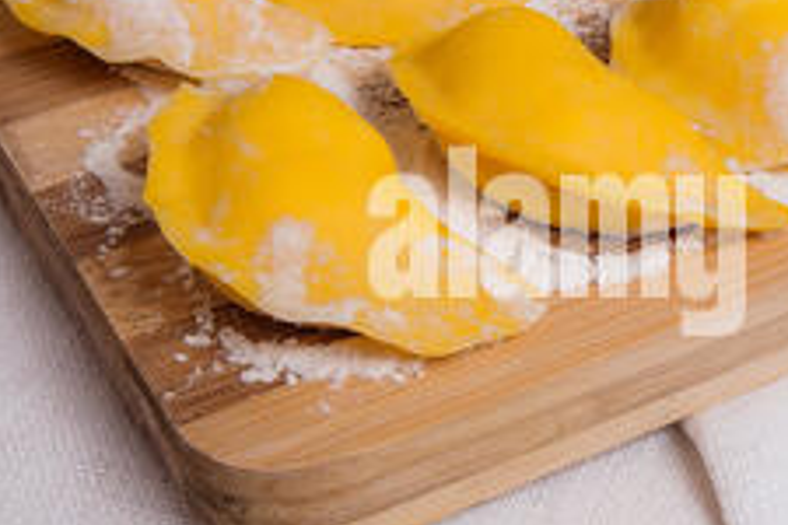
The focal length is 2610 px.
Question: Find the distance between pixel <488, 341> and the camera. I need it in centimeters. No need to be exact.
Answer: ~48 cm

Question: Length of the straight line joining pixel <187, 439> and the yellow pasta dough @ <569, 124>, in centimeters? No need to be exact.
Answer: ~10 cm

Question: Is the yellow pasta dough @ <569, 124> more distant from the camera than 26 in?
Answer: No

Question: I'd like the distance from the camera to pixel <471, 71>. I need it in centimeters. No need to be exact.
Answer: ~51 cm

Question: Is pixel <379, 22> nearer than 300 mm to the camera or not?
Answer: No

